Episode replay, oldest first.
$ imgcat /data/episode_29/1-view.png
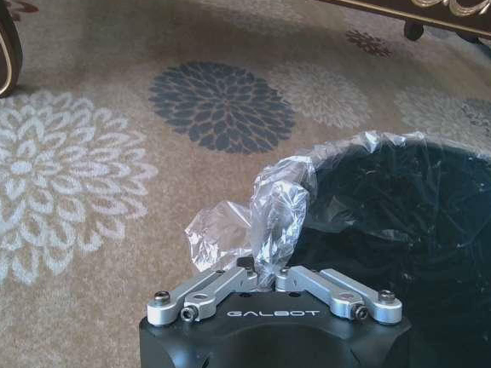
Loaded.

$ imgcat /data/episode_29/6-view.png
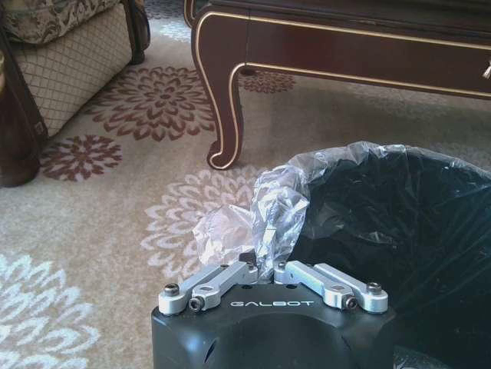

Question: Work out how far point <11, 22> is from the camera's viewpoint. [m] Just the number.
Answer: 0.669

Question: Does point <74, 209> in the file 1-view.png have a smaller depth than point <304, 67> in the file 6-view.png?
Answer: yes

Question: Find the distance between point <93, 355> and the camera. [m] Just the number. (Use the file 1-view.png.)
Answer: 0.431

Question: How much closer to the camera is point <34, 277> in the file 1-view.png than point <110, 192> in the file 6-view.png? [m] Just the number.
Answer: 0.310

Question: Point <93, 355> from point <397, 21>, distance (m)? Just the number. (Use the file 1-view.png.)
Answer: 1.955

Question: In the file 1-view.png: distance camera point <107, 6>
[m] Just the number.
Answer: 1.022

